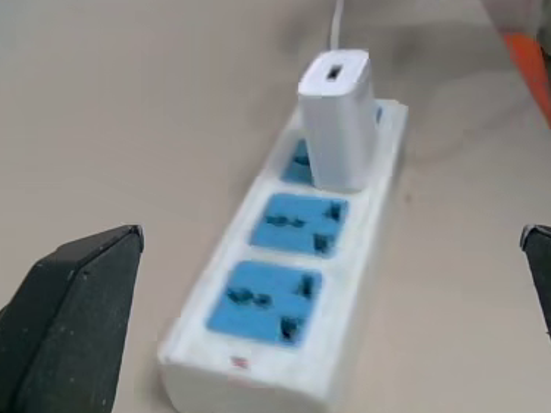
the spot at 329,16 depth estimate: 18 inches
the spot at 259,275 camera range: 9 inches
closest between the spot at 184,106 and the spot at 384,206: the spot at 384,206
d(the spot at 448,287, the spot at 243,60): 10 inches
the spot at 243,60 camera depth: 17 inches
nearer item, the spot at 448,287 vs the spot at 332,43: the spot at 448,287
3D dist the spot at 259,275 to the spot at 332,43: 10 inches
